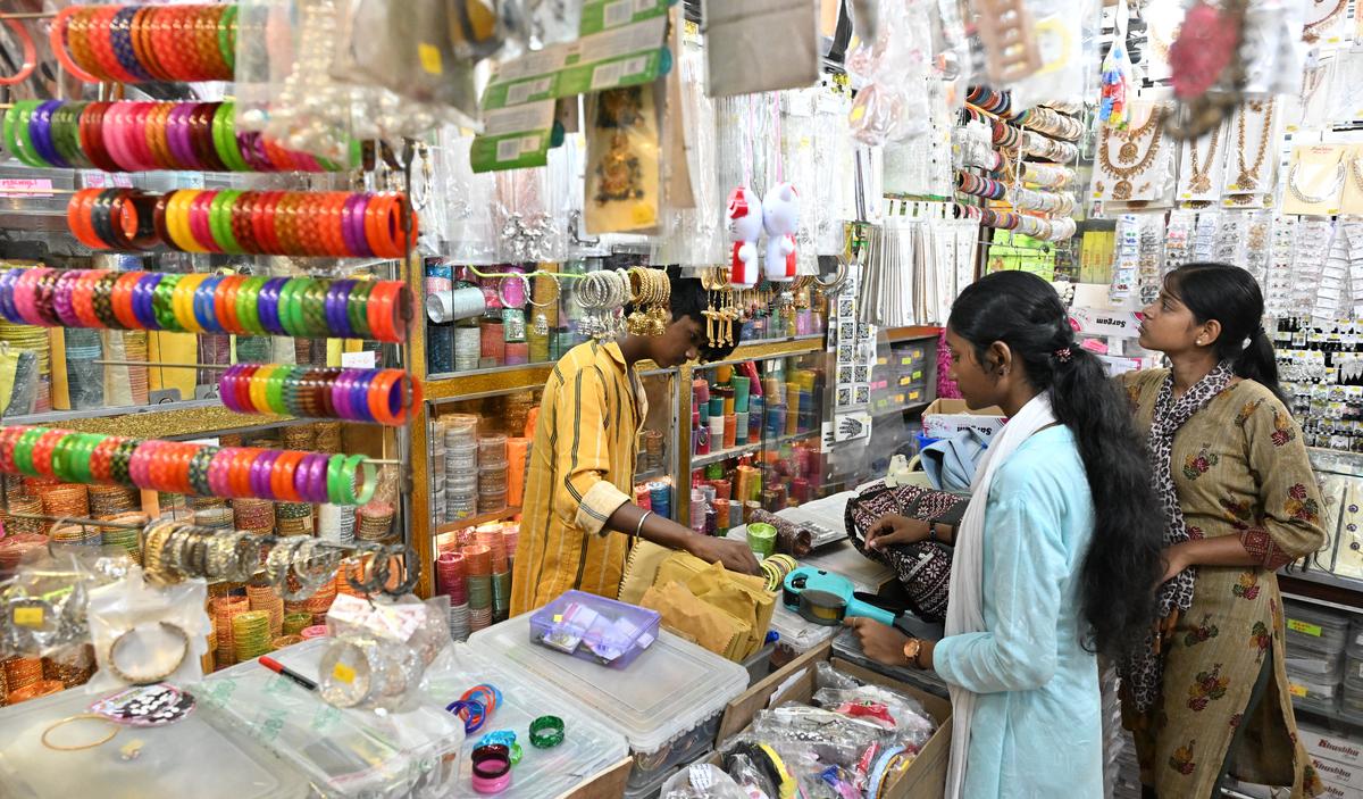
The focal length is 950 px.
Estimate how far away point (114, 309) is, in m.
0.93
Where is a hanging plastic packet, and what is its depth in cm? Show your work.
Location: (621, 161)
Opposite edges: (620, 231), (625, 88)
Span in pixels = √((625 − 620)² + (231 − 88)²) = 143 px
True span ≈ 14.5 cm
Depth = focal length × true span / span in pixels = 950 × 14.5 / 143 = 96.3 cm
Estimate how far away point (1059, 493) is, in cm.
136.9
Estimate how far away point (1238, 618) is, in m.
1.96
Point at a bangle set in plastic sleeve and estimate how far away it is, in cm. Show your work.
Location: (244, 221)
Opposite edges: (67, 218), (416, 226)
Span in pixels = √((416 − 67)² + (226 − 218)²) = 349 px
True span ≈ 32.8 cm
Depth = focal length × true span / span in pixels = 950 × 32.8 / 349 = 89.3 cm
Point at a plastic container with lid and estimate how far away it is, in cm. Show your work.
Location: (633, 693)
Opposite edges: (469, 641), (717, 717)
Span in pixels = √((717 − 469)² + (717 − 641)²) = 259 px
True span ≈ 36.8 cm
Depth = focal length × true span / span in pixels = 950 × 36.8 / 259 = 135.0 cm
